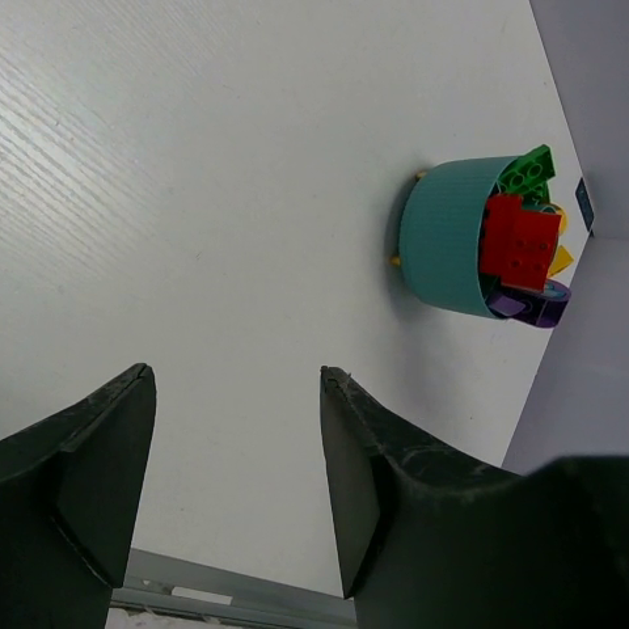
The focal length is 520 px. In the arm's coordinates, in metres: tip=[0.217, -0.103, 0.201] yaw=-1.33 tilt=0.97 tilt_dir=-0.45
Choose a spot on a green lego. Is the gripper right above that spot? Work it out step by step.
Green lego: pixel (531, 171)
Going straight down, the gripper lands at: (16, 300)
Error right in the picture ~ 0.400 m
Error up in the picture ~ 0.085 m
Picture right, in the arm's axes = (cos(yaw), sin(yaw)) = (cos(-1.33), sin(-1.33)) = (0.238, -0.971)
Picture up, in the arm's axes = (-sin(yaw), cos(yaw)) = (0.971, 0.238)
Move = error right * picture right + error up * picture up = 0.400 * (0.238, -0.971) + 0.085 * (0.971, 0.238) = (0.178, -0.368) m
Target = tip + move = (0.217, -0.103) + (0.178, -0.368) = (0.395, -0.471) m
Length of the move = sqrt(0.178**2 + (-0.368)**2) = 0.409 m
Lined up (within 0.02 m)? 0.409 >= 0.02, so no
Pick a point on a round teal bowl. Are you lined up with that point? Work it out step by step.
Round teal bowl: pixel (446, 202)
Going straight down, the gripper lands at: (16, 300)
Error right in the picture ~ 0.337 m
Error up in the picture ~ 0.057 m
Picture right, in the arm's axes = (cos(yaw), sin(yaw)) = (cos(-1.33), sin(-1.33)) = (0.238, -0.971)
Picture up, in the arm's axes = (-sin(yaw), cos(yaw)) = (0.971, 0.238)
Move = error right * picture right + error up * picture up = 0.337 * (0.238, -0.971) + 0.057 * (0.971, 0.238) = (0.136, -0.314) m
Target = tip + move = (0.217, -0.103) + (0.136, -0.314) = (0.353, -0.417) m
Length of the move = sqrt(0.136**2 + (-0.314)**2) = 0.342 m
Lined up (within 0.02 m)? 0.342 >= 0.02, so no
